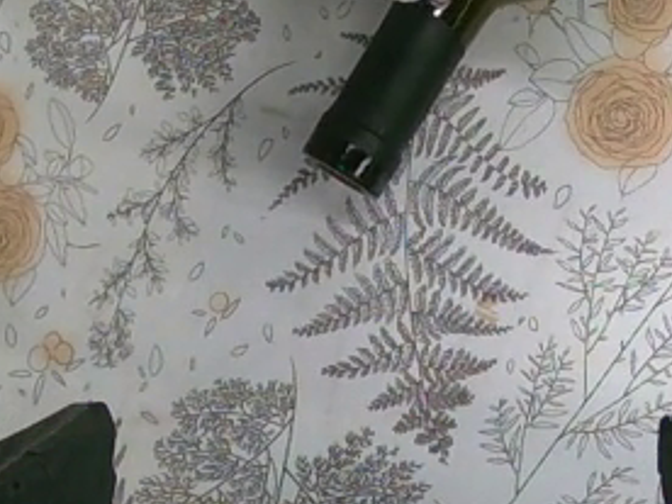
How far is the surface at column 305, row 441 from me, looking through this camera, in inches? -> 13.4 inches.
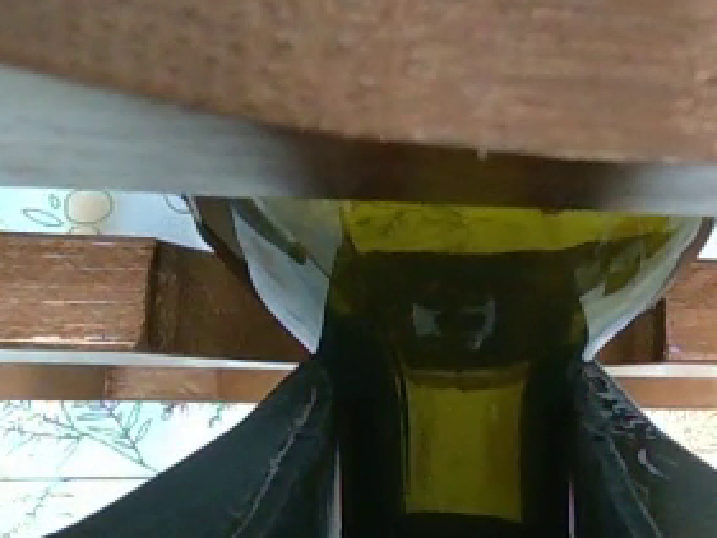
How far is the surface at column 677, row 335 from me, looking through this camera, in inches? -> 5.4 inches.
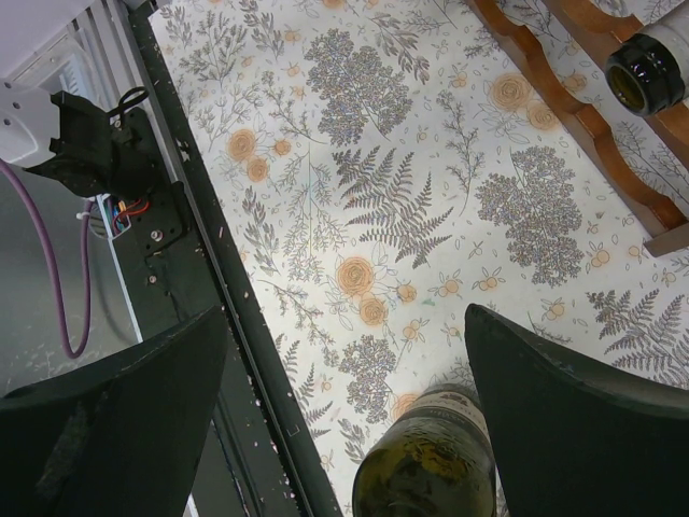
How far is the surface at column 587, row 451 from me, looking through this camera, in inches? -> 2.9 inches.
